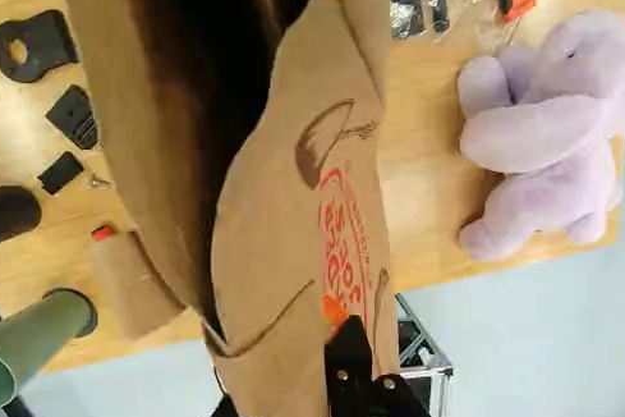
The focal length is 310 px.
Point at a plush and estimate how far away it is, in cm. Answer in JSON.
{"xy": [551, 127], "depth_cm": 30.4}
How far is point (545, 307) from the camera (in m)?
1.377
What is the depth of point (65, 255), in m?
0.477
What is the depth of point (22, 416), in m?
1.383
